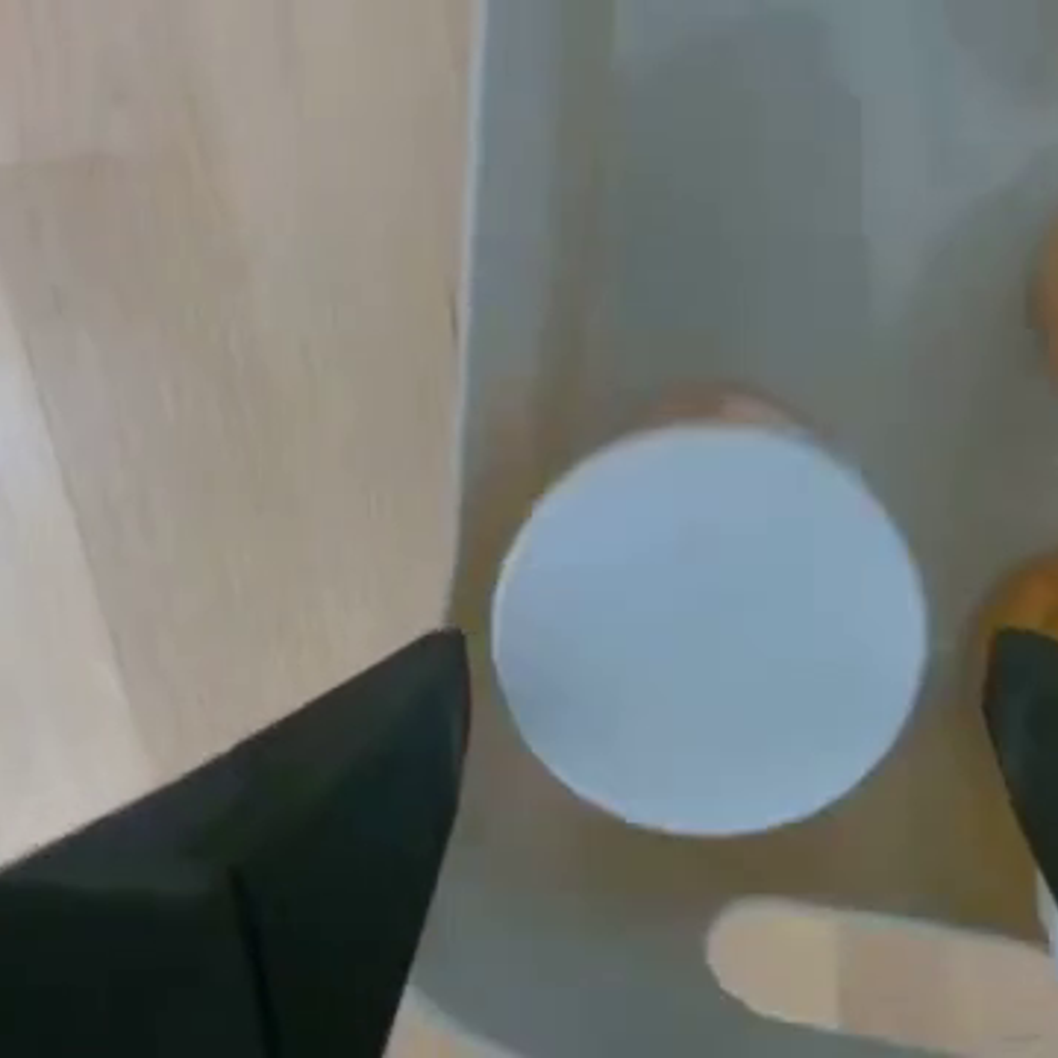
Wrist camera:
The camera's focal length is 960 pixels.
1. Is the width of the white-capped bottle near 709,636 above 1.9 cm? Return JSON.
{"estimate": true}
2. Work out how far the white-capped bottle near 709,636 is from the camera's viewpoint. Measure in cm. Return JSON.
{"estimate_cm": 9.2}
